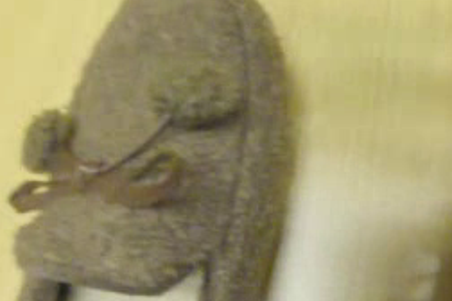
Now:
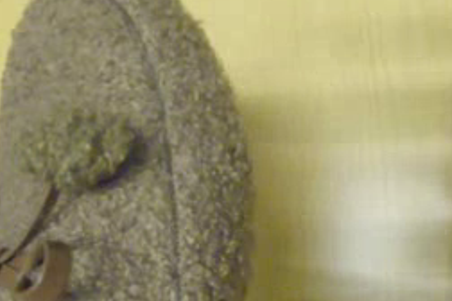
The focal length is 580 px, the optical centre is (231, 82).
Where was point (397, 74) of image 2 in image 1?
[408, 83]
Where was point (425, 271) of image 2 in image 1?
out of view
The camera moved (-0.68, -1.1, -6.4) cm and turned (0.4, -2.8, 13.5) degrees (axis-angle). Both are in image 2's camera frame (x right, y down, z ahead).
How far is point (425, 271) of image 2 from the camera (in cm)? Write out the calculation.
In image 1: out of view, so can't triangulate
Depth by eye ≈ 24.1 cm
